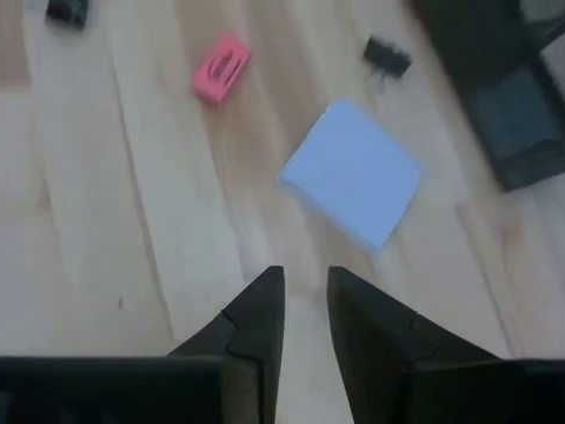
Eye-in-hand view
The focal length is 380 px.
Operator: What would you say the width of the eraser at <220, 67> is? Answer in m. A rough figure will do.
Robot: around 0.02 m
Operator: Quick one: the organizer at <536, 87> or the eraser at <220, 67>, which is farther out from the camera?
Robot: the organizer
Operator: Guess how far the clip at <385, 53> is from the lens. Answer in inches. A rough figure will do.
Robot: around 11 in
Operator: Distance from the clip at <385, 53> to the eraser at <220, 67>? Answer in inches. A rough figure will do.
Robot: around 5 in
